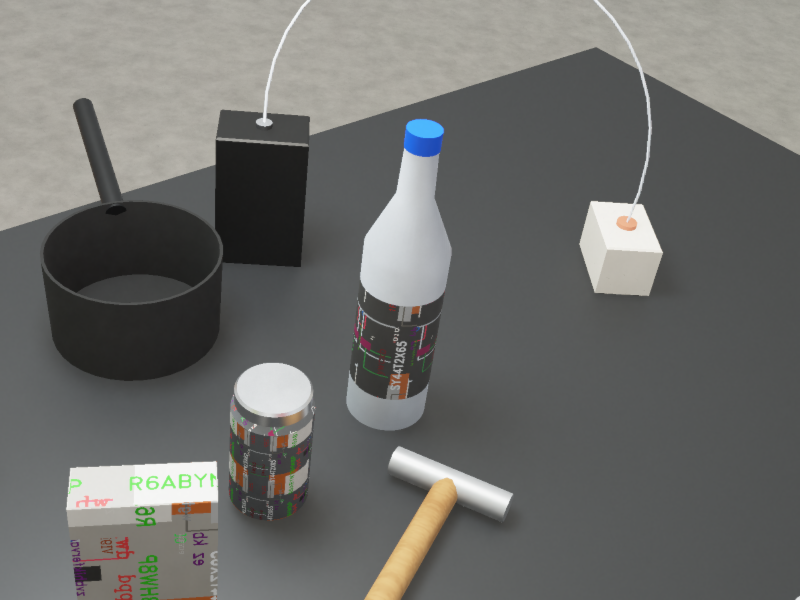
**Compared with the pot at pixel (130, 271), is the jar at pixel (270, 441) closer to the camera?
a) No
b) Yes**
b)

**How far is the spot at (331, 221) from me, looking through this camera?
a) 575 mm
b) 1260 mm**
b)

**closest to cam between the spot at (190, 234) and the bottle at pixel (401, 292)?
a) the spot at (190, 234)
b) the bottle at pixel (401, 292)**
b)

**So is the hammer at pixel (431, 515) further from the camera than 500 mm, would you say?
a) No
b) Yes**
b)

